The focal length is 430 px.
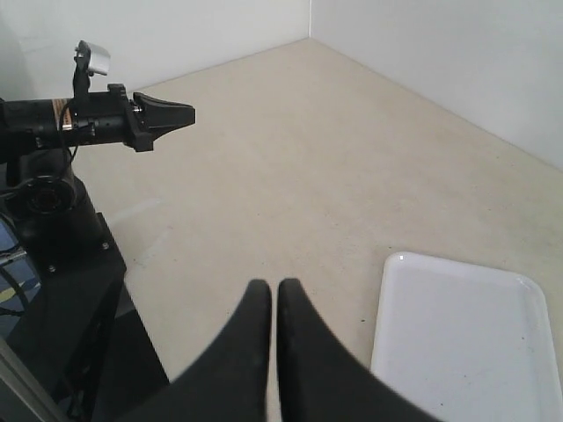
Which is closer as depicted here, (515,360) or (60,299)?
(515,360)

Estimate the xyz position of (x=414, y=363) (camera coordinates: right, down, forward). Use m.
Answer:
(0.154, 0.196, 0.501)

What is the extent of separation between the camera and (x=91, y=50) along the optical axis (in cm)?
47.9

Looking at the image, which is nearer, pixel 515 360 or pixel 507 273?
pixel 515 360

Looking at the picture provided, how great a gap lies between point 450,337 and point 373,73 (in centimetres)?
70.3

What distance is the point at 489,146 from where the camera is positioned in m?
0.808

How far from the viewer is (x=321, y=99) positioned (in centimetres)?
96.9

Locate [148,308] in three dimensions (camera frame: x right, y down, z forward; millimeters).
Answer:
(-174, 152, 574)

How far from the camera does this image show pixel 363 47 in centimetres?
105.0

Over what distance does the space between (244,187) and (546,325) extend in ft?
1.551

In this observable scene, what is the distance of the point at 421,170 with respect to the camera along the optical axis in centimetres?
76.4

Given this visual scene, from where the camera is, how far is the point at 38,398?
0.346 m

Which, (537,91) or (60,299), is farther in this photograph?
(537,91)

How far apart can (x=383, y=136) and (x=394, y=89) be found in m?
0.198

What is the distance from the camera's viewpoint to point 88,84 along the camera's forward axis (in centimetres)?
50.5

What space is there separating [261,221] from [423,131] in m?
0.392

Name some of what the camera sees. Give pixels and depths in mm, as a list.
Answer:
- tray [466, 343]: 517 mm

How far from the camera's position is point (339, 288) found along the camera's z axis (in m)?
0.583
